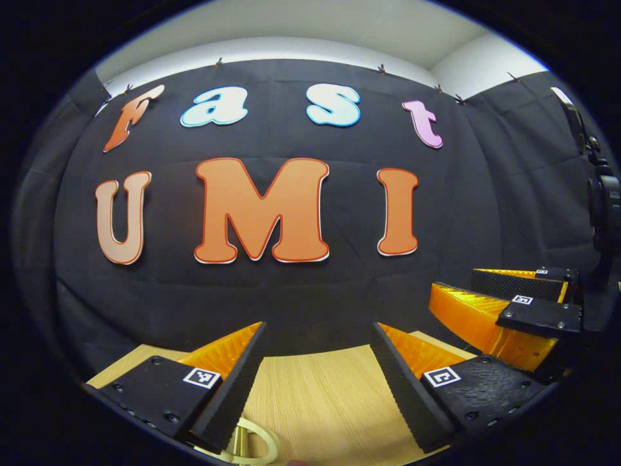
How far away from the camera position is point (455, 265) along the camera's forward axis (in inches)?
26.17

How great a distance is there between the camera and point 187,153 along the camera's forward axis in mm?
511

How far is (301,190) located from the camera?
1.734ft

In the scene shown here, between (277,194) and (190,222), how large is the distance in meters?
0.263

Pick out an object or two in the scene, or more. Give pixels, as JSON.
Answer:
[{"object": "wooden table", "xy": [319, 395]}]

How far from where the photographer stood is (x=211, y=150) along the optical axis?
20.12 inches

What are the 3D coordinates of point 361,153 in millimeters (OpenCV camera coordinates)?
(156, -278, 580)

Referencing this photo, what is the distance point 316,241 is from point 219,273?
0.285 meters

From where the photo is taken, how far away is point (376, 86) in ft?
2.016

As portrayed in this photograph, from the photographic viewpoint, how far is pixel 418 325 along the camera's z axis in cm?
63.9

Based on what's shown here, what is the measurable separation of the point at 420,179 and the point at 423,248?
0.908ft

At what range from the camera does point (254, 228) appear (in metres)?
0.511

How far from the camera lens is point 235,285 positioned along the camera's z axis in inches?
20.66

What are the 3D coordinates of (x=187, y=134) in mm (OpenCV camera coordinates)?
(-399, -357, 508)

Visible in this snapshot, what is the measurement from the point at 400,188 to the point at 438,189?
7.65 inches
